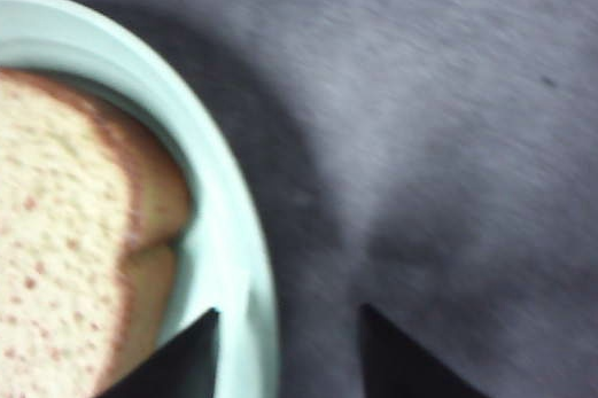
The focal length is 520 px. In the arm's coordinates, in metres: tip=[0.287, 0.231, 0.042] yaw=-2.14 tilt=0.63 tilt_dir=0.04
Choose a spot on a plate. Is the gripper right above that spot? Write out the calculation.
Plate: at (238, 258)
Going straight down, the gripper lands at: (310, 318)
Error right in the picture: about -0.017 m
Error up in the picture: about 0.015 m
Picture right, in the arm's axes = (cos(yaw), sin(yaw)) = (cos(-2.14), sin(-2.14)) = (-0.539, -0.842)
Picture up, in the arm's axes = (-sin(yaw), cos(yaw)) = (0.842, -0.539)
Move = error right * picture right + error up * picture up = -0.017 * (-0.539, -0.842) + 0.015 * (0.842, -0.539) = (0.022, 0.006) m
New position = tip + move = (0.287, 0.231) + (0.022, 0.006) = (0.309, 0.237) m
Length of the move = sqrt(0.022^2 + 0.006^2) = 0.023 m
Lined up (within 0.02 m)? 0.023 >= 0.02, so no
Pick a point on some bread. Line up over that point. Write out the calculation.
Bread: at (15, 258)
Going straight down, the gripper lands at: (310, 318)
Error right in the picture: about -0.076 m
Error up in the picture: about 0.015 m
Picture right, in the arm's axes = (cos(yaw), sin(yaw)) = (cos(-2.14), sin(-2.14)) = (-0.539, -0.842)
Picture up, in the arm's axes = (-sin(yaw), cos(yaw)) = (0.842, -0.539)
Move = error right * picture right + error up * picture up = -0.076 * (-0.539, -0.842) + 0.015 * (0.842, -0.539) = (0.054, 0.056) m
New position = tip + move = (0.287, 0.231) + (0.054, 0.056) = (0.341, 0.287) m
Length of the move = sqrt(0.054^2 + 0.056^2) = 0.078 m
Lined up to begin with (within 0.02 m)? 0.078 >= 0.02, so no
